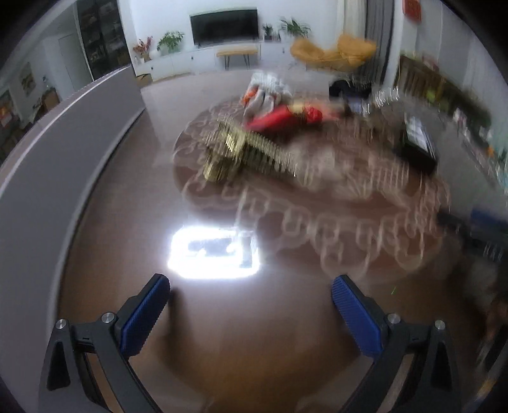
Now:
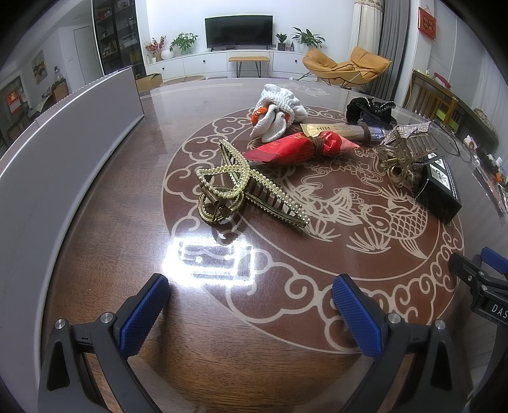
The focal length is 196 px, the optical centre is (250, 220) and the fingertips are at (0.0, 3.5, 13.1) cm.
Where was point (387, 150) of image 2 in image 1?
[365, 120]
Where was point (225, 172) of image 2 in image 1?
[224, 141]
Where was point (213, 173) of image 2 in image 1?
[214, 143]
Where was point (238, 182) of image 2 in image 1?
[236, 147]
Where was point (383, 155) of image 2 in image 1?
[362, 125]
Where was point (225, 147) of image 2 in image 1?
[223, 124]
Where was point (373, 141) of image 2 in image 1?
[353, 115]
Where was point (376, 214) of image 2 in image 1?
[358, 170]
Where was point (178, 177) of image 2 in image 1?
[184, 153]
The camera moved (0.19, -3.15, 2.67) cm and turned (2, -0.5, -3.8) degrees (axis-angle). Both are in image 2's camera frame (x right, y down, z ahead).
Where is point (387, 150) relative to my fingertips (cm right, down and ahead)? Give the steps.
Same point in image 1: (365, 120)
Lens distortion: too large to triangulate
Estimated depth ≈ 17.1 cm
Right of the camera ≈ 15.6 cm
Down from the camera ≈ -8.0 cm
From the fingertips = (right, down, depth) − fingertips = (15.6, -8.0, 17.1) − (0.0, 3.5, 13.1) = (15.6, -11.5, 4.0) cm
Would the fingertips close on that exact spot? no
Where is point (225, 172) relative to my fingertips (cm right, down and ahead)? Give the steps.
Same point in image 1: (224, 141)
Lens distortion: too large to triangulate
Estimated depth ≈ 14.5 cm
Right of the camera ≈ -1.9 cm
Down from the camera ≈ -3.7 cm
From the fingertips = (right, down, depth) − fingertips = (-1.9, -3.7, 14.5) − (0.0, 3.5, 13.1) = (-1.9, -7.2, 1.4) cm
Would the fingertips close on that exact spot? no
